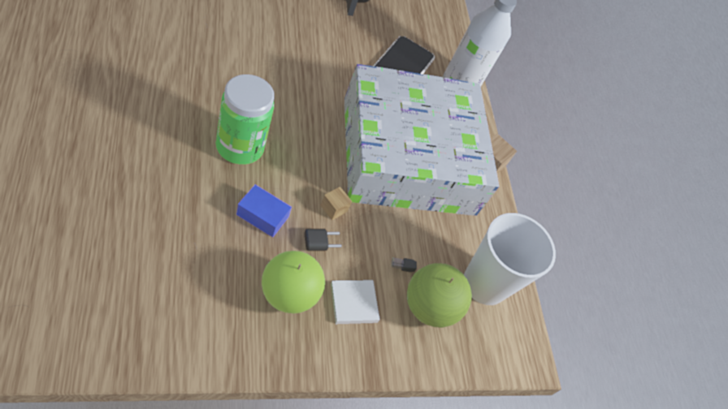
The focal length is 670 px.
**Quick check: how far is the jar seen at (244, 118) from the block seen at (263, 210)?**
11.9 cm.

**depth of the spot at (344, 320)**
82.2 cm.

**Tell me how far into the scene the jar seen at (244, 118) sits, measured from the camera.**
83.4 cm.

